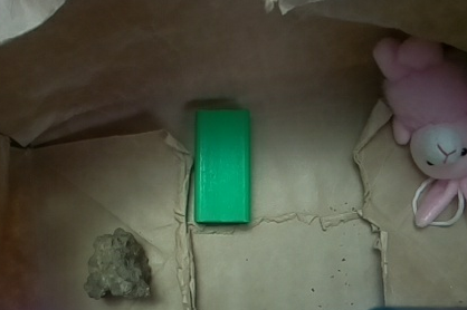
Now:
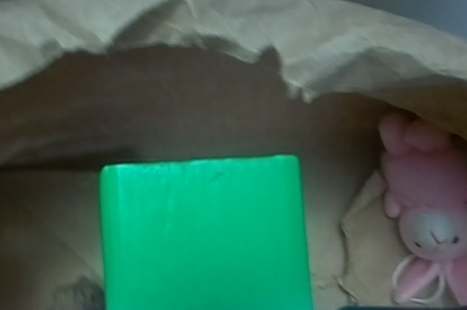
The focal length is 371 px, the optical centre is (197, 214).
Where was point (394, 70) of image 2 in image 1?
out of view
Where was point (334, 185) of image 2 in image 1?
[344, 122]
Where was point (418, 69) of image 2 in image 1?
out of view
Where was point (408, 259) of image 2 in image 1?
[425, 183]
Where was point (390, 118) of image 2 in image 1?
[382, 43]
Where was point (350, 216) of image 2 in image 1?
[360, 148]
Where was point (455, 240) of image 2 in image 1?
[464, 151]
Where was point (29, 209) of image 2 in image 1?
[66, 177]
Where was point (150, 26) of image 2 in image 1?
out of view
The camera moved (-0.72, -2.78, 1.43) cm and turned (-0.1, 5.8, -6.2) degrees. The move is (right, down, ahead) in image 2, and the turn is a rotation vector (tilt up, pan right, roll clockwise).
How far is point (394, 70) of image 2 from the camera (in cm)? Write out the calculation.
In image 1: out of view, so can't triangulate
Depth by eye ≈ 8.2 cm
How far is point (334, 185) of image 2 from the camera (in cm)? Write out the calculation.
In image 1: (344, 122)
Lens distortion: small
With the camera's turn undone = (344, 122) rotated by (0.1, -5.8, 6.2) degrees = (311, 138)
Parallax in y = 138 - 185 = -47 px
Pixels from centre = 138 - 214 = -76 px
Depth = (focal length * move down - pixels from centre * move ahead) / parallax = (371 * (-2.78) - (-76) * 1.43) / (-47) = (-1031.38 - (-108.68)) / (-47) = -922.7 / (-47) = 19.6 cm
